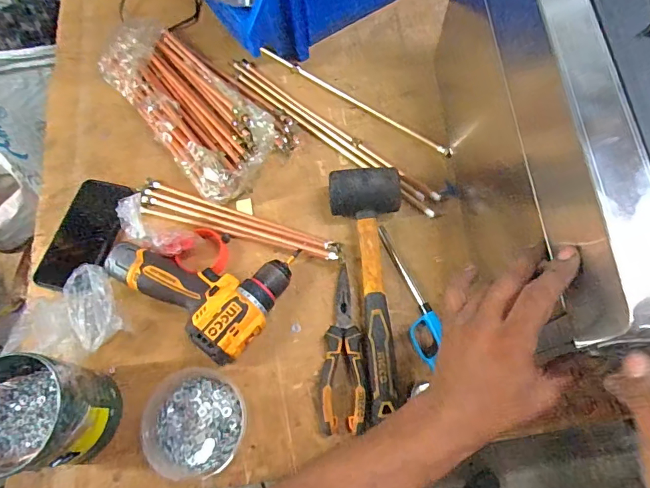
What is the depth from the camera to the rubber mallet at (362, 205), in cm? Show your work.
Edge pixels: (359, 167), (384, 418)
Real span across the view ≈ 31.0 cm
Apparent span = √((384 - 359)² + (418 - 167)²) = 252 px
Focal length ≈ 430 px
Depth = focal length × real span / apparent span = 430 × 31.0 / 252 = 52.9 cm
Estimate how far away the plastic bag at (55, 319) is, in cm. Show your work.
Edge pixels: (0, 355), (109, 277)
Real span across the view ≈ 16.4 cm
Apparent span = √((109 - 0)² + (355 - 277)²) = 134 px
Depth = focal length × real span / apparent span = 430 × 16.4 / 134 = 52.6 cm
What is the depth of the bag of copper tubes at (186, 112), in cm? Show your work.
Edge pixels: (118, 26), (288, 151)
Real span across the view ≈ 32.9 cm
Apparent span = √((288 - 118)² + (151 - 26)²) = 211 px
Depth = focal length × real span / apparent span = 430 × 32.9 / 211 = 67.0 cm
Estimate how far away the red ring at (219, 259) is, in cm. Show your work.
Edge pixels: (173, 256), (229, 256)
Real span across the view ≈ 7.4 cm
Apparent span = 229 - 173 = 56 px
Depth = focal length × real span / apparent span = 430 × 7.4 / 56 = 56.8 cm
